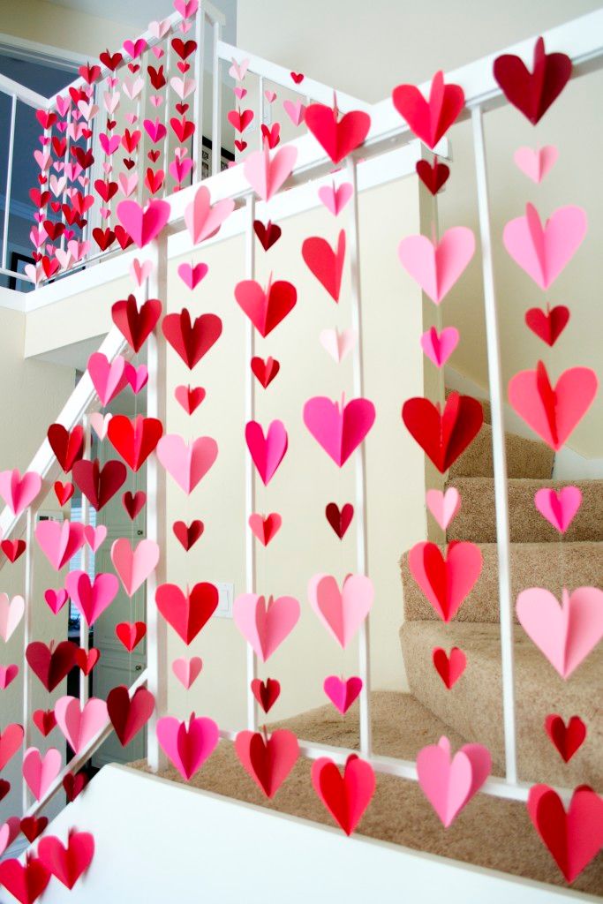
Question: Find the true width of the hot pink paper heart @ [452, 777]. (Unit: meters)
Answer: roughly 0.072 meters

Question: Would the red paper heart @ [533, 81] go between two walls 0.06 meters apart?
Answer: no

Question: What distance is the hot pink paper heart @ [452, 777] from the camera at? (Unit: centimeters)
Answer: roughly 88.0 centimeters

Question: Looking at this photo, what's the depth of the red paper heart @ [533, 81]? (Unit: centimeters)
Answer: roughly 90.7 centimeters

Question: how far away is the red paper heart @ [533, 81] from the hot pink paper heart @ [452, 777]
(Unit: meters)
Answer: roughly 0.694 meters

